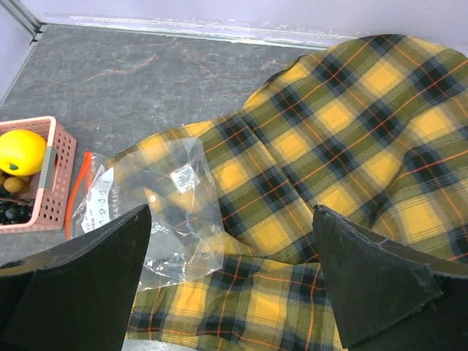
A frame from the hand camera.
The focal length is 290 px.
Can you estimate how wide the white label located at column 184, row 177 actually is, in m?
roughly 0.042 m

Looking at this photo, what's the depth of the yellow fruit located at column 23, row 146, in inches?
It's roughly 18.8 in from the lens.

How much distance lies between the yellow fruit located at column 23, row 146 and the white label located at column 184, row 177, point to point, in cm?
Just about 27.4 cm.

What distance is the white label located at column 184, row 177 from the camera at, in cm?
53.2 cm or so.

